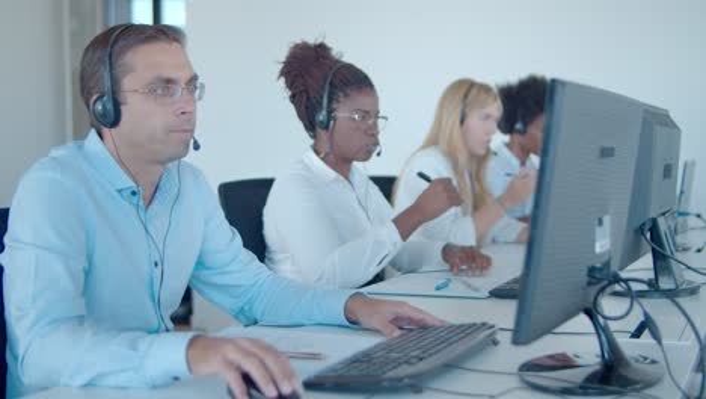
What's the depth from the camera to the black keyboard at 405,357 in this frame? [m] 2.04
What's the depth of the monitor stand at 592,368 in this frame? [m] 2.06
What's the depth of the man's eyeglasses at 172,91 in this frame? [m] 2.34
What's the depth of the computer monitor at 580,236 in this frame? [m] 1.94
